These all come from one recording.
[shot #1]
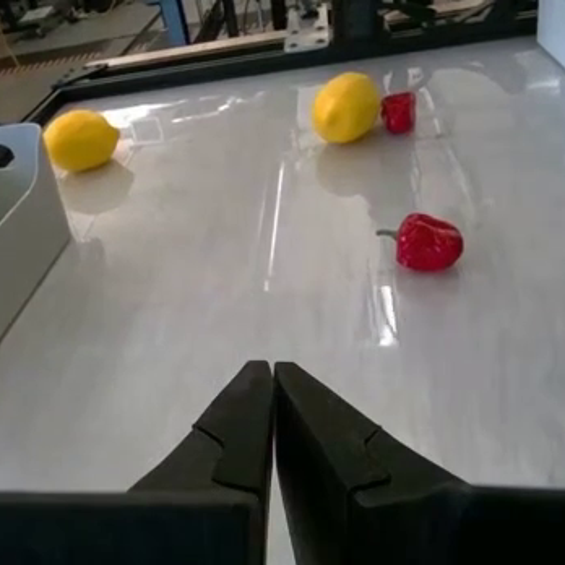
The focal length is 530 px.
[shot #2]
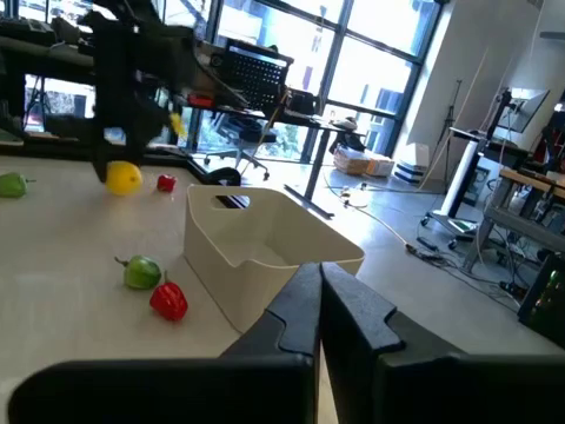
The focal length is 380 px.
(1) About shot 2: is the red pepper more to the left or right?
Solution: left
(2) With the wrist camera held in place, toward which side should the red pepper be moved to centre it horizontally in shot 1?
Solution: left
